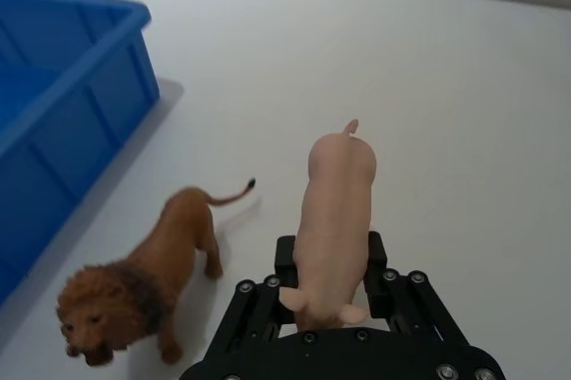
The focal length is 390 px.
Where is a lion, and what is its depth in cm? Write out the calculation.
Position in the image: (151, 276)
Endpoints: (99, 366), (189, 186)
Apparent size = √((189 − 99)² + (366 − 186)²) = 201 px
Actual size ≈ 7.9 cm
Depth = focal length × actual size ÷ apparent size = 390 × 7.9 ÷ 201 = 15.3 cm
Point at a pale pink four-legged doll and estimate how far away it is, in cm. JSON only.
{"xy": [335, 196], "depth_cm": 15.7}
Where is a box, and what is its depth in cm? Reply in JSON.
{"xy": [71, 86], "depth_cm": 20.4}
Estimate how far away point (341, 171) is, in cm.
16.2
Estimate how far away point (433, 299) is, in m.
0.138
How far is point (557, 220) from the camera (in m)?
0.239
